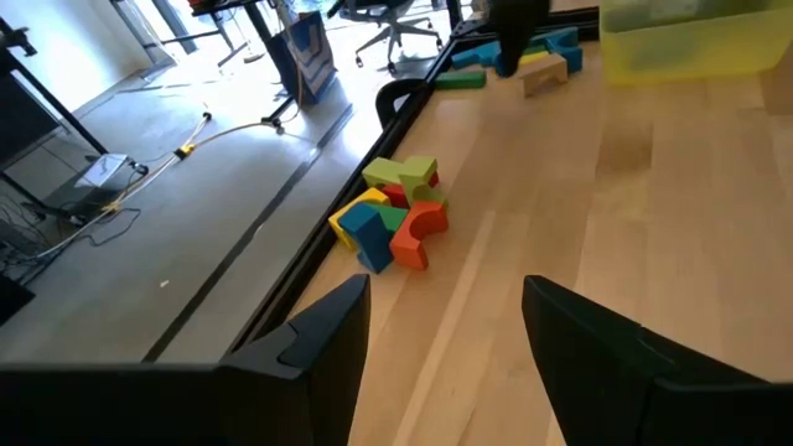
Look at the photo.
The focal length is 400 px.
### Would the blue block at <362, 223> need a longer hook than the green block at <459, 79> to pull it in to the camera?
no

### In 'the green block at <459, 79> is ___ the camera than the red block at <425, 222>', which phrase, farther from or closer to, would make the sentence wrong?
closer to

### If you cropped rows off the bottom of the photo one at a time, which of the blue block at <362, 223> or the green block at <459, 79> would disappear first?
the blue block

